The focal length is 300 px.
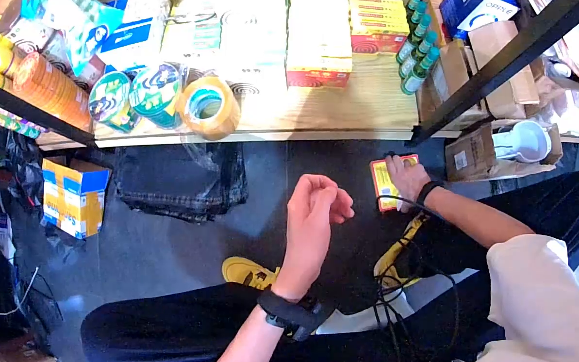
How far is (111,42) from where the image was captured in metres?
0.531

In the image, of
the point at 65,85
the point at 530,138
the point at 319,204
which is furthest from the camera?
the point at 65,85

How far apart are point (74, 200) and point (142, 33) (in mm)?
503

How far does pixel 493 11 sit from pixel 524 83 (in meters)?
0.176

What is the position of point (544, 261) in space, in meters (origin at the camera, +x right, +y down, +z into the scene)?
(0.299, 0.102, 0.249)

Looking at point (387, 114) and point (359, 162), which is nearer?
point (387, 114)

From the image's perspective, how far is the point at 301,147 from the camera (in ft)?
2.552

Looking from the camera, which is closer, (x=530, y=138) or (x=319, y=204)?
(x=319, y=204)

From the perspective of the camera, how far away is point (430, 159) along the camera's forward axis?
0.763 m

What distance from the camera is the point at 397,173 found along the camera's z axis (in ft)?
2.288

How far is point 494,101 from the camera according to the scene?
1.612ft

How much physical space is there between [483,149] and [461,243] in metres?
0.217

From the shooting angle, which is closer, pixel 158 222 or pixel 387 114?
pixel 387 114

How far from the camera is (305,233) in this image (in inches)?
13.36

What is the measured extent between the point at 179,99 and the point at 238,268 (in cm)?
42.0

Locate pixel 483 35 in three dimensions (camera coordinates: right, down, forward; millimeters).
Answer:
(433, -327, 510)

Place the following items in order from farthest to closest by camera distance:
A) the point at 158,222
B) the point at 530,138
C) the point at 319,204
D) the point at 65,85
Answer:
the point at 158,222 → the point at 65,85 → the point at 530,138 → the point at 319,204

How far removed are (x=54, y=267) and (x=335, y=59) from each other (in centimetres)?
107.8

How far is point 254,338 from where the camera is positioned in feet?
1.024

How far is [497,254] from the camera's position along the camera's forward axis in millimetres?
325

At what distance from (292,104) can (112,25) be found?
475mm

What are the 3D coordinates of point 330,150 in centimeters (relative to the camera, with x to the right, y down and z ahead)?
(10.7, -8.1, 78.3)

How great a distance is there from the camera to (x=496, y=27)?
483 millimetres
